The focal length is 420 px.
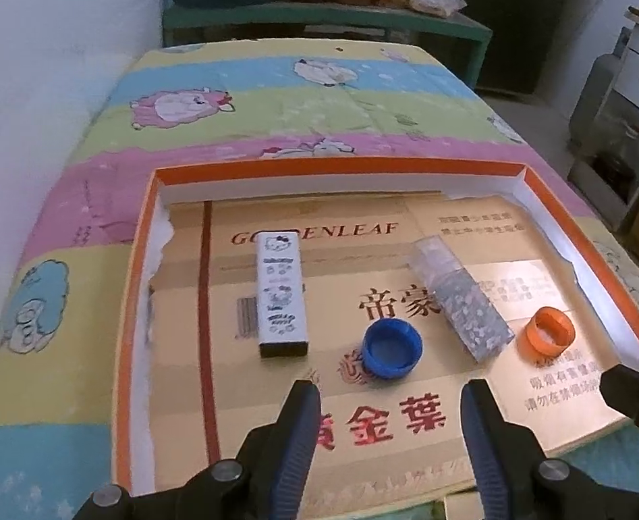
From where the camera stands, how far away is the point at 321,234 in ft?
0.904

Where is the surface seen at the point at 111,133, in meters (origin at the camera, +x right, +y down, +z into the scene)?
(-0.217, -0.129, 0.374)

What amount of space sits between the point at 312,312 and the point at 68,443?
0.151 metres

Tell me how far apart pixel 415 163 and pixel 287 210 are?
0.335 feet

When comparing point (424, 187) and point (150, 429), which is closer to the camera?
point (150, 429)

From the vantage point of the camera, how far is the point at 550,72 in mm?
1905

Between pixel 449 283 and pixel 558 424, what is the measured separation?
0.101 meters

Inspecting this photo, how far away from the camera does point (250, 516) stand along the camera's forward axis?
0.223 ft

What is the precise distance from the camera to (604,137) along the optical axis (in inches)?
48.18

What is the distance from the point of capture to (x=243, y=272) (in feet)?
0.797

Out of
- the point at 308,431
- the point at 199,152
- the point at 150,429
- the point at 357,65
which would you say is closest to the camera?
the point at 308,431

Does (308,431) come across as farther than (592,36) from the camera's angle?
No

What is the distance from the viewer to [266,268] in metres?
0.227

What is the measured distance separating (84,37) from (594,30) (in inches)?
88.00

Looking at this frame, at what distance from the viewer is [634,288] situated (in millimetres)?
262

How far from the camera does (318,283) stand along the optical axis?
0.789 ft

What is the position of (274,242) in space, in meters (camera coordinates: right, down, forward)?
(-0.026, -0.010, 0.240)

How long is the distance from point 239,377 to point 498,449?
0.143m

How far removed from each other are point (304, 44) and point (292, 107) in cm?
26.5

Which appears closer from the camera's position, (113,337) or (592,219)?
(113,337)

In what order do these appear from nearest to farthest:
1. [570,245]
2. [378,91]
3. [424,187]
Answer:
[570,245] < [424,187] < [378,91]

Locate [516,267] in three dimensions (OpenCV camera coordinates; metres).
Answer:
(0.135, 0.004, 0.263)

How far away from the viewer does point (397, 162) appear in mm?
299
